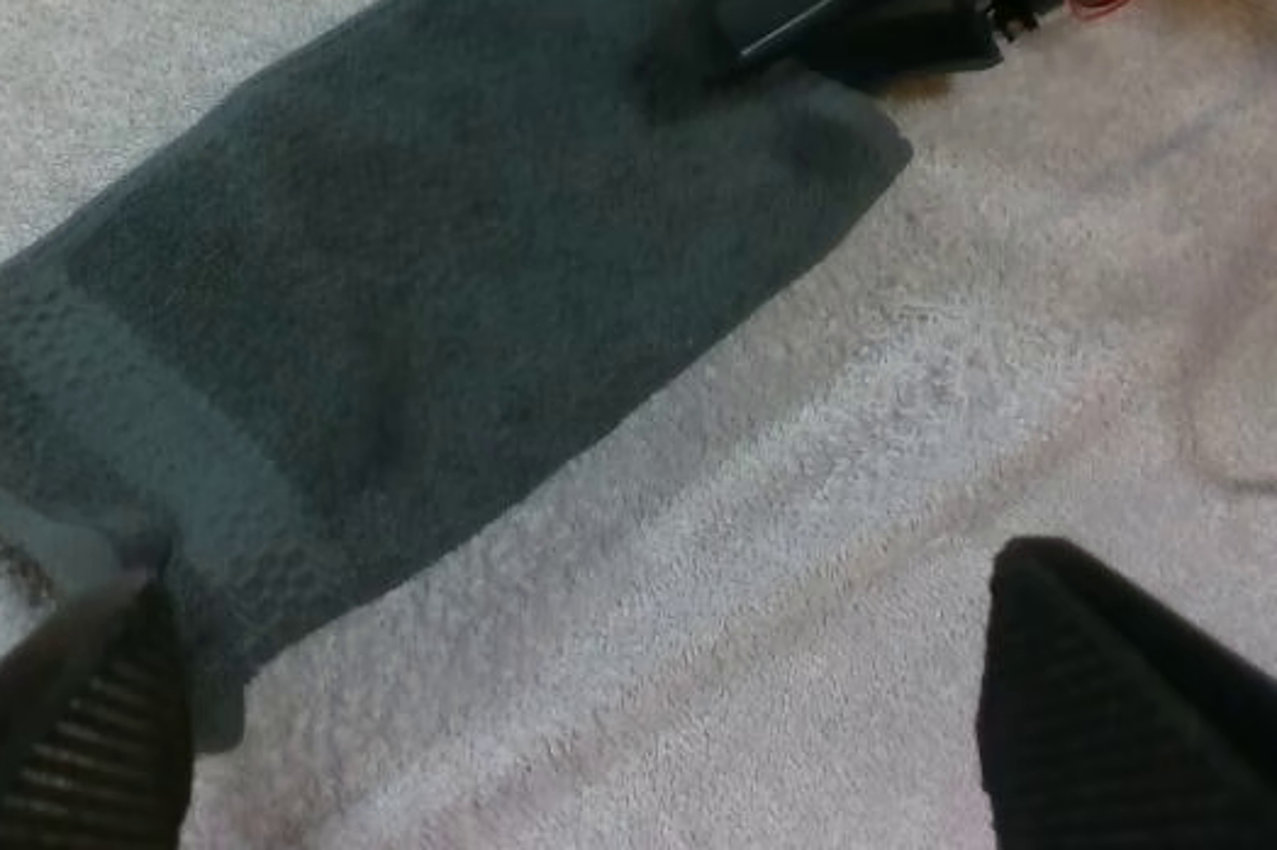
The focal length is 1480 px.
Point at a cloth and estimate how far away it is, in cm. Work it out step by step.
Location: (288, 364)
Opposite edges: (225, 102), (538, 481)
Size in pixels = √((538 − 225)² + (481 − 102)²) = 492 px
Actual size ≈ 14.1 cm
Depth = focal length × actual size ÷ size in pixels = 1480 × 14.1 ÷ 492 = 42.4 cm
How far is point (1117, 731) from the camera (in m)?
0.08
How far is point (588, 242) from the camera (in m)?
0.43
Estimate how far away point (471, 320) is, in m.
0.41
